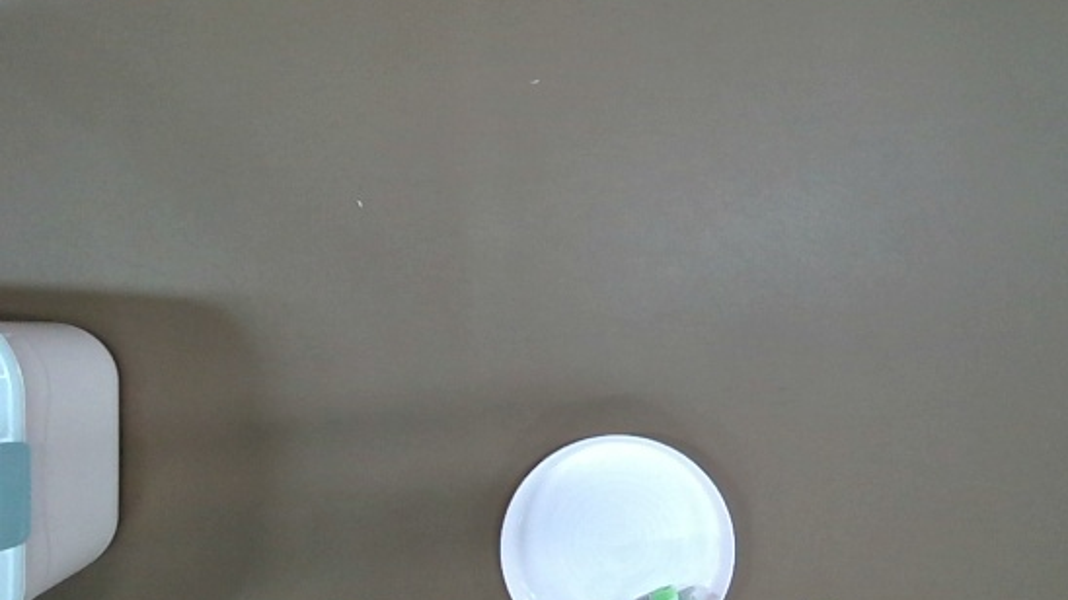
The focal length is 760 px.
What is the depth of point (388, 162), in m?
0.591
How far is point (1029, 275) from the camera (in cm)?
59.4
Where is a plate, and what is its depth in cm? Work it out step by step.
Location: (616, 519)
Edges: (501, 549), (733, 549)
Apparent span = 733 − 501 = 232 px
Actual span ≈ 18.4 cm
Depth = focal length × actual span / apparent span = 760 × 18.4 / 232 = 60.3 cm
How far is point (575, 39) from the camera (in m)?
0.584
